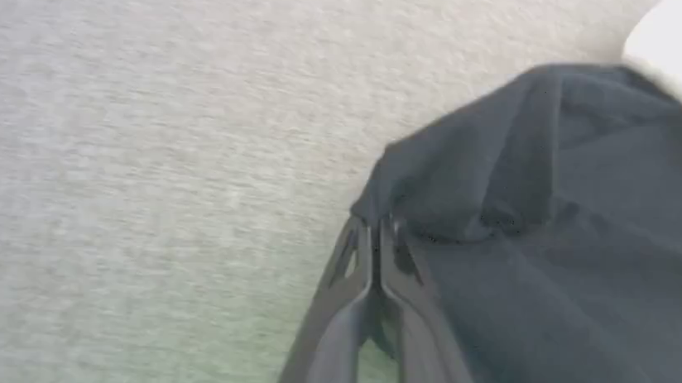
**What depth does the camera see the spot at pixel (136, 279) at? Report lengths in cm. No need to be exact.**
About 12 centimetres.

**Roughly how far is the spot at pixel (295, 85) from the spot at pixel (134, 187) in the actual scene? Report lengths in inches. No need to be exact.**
About 3 inches.

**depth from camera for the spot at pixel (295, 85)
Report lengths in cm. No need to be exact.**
About 16 centimetres.

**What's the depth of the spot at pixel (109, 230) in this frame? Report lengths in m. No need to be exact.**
About 0.13 metres.

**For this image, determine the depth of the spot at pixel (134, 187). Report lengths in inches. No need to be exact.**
About 5 inches.

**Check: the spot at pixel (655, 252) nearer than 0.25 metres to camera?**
Yes.

